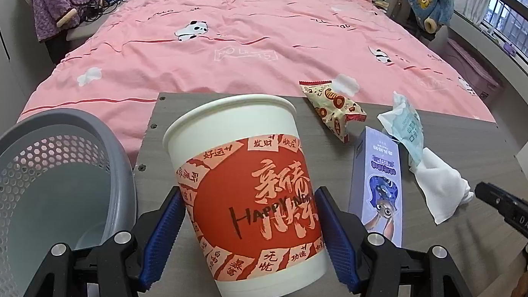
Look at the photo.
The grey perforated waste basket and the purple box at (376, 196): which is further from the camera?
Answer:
the grey perforated waste basket
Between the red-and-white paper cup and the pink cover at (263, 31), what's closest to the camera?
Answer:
the red-and-white paper cup
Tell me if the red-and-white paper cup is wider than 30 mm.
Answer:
yes
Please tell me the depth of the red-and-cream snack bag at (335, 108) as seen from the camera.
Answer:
253 mm
